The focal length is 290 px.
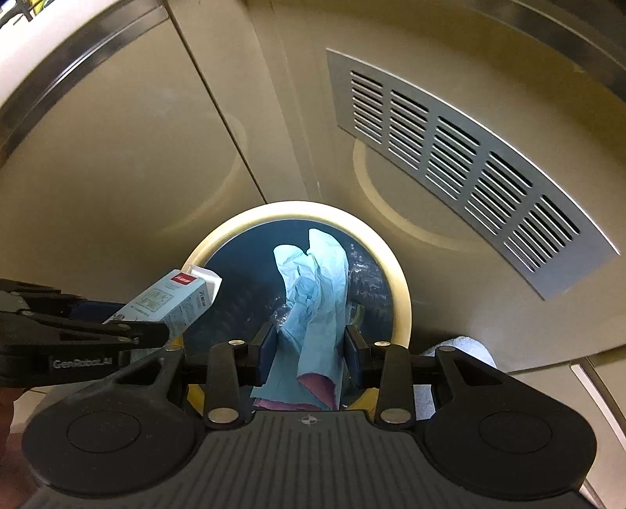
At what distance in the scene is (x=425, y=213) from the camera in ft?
0.78

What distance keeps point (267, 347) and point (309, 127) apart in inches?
10.33

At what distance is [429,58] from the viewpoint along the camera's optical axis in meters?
0.12

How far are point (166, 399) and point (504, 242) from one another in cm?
20.6

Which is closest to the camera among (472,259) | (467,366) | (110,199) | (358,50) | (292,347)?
(467,366)

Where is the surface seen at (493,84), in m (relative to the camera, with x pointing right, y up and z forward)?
(0.087, 0.084, 0.101)

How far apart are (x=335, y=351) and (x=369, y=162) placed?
19.3 centimetres

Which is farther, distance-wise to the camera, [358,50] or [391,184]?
[391,184]

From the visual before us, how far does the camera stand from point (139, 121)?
0.22 m

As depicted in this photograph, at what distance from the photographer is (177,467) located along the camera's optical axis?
0.04 metres

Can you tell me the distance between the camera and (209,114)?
0.884 feet

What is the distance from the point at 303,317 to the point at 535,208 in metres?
0.14

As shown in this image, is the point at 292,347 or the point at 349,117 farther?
the point at 349,117

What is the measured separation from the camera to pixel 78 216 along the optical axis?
0.763 feet

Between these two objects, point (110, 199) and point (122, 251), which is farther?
point (122, 251)

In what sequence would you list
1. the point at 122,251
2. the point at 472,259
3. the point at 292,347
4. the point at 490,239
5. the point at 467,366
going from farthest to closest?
the point at 122,251, the point at 472,259, the point at 490,239, the point at 292,347, the point at 467,366

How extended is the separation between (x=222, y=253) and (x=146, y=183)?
14.3 centimetres

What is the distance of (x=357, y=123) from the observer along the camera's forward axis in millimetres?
225

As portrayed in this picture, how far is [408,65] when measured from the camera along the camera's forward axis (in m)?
0.14

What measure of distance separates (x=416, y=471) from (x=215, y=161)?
347mm

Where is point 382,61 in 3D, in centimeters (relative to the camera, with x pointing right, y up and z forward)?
(4.5, 12.5, 15.0)

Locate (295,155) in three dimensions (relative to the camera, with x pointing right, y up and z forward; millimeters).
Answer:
(-22, 150, 401)

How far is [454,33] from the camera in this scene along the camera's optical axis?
9.5 cm
